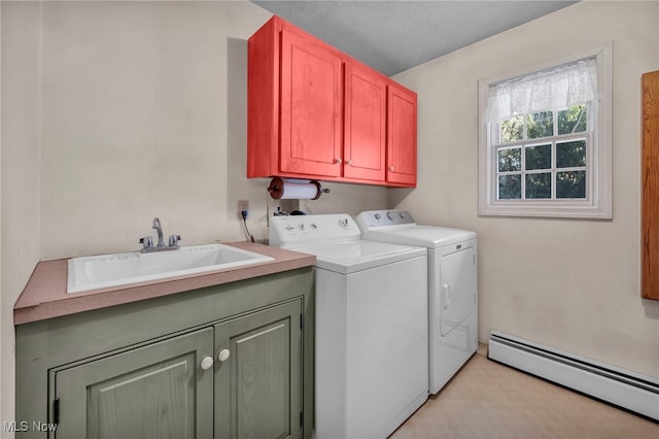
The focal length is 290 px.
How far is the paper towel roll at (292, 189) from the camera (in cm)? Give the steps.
Opposite edges: (267, 188), (323, 189)
Physical size: about 37.9 cm
Size in pixels = sqrt((323 - 267)^2 + (189 - 188)^2) = 56 px
Depth = focal length * physical size / size in pixels = 290 * 37.9 / 56 = 196.3 cm
